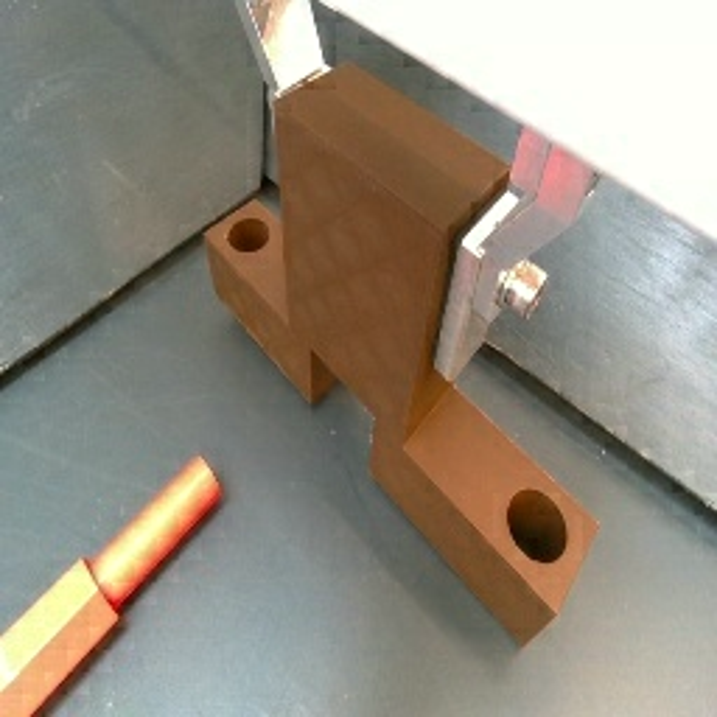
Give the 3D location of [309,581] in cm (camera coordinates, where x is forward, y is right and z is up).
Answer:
(16.3, -1.5, -6.1)

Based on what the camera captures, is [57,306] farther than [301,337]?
Yes

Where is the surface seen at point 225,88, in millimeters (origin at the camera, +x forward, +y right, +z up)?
(267, -76, 126)

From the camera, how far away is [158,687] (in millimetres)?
144

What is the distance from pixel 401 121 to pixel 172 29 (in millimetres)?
187

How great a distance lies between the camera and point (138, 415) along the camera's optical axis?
0.653 feet

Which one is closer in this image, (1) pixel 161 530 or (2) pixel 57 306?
(1) pixel 161 530

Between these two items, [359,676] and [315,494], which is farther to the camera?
[315,494]

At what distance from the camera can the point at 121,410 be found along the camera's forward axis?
201 mm

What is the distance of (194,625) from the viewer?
0.154 meters

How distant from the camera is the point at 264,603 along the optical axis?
0.158m

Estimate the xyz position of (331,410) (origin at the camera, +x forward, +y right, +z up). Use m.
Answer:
(0.203, -0.008, -0.017)

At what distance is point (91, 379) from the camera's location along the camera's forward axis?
209 millimetres

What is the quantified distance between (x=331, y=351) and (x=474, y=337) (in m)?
0.060

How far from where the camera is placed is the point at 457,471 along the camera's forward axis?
0.540ft

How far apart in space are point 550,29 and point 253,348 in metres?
0.179

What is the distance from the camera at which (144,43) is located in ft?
0.790

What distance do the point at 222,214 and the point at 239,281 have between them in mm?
70

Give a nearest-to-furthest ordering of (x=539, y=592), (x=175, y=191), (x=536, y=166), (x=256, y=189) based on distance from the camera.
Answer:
(x=536, y=166), (x=539, y=592), (x=175, y=191), (x=256, y=189)

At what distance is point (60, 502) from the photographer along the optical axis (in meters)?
0.177

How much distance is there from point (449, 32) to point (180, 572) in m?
0.158

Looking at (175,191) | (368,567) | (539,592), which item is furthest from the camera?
(175,191)

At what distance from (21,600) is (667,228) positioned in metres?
0.274
